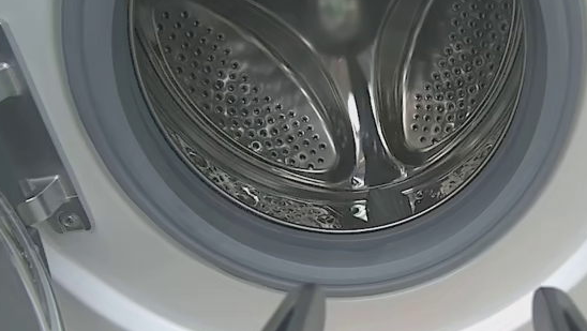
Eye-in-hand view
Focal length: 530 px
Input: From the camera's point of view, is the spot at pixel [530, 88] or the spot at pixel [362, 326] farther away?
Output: The spot at pixel [362, 326].
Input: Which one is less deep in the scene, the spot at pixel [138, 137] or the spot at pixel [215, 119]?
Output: The spot at pixel [138, 137].
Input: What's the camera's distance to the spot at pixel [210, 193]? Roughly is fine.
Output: Roughly 42 centimeters.
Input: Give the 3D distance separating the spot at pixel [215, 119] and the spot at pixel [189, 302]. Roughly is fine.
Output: Roughly 39 centimeters.
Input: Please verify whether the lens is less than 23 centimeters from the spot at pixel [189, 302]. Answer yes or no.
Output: No.
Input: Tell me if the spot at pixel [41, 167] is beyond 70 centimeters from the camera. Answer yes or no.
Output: No.
